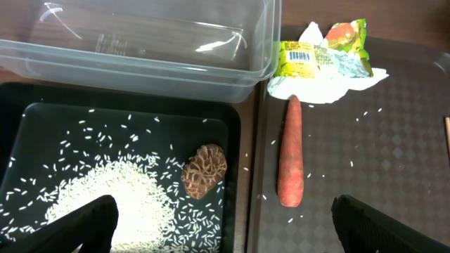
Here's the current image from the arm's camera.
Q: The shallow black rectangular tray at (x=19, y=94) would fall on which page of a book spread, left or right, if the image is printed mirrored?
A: Right.
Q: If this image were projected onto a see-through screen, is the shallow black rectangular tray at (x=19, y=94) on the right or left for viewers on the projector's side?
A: Left.
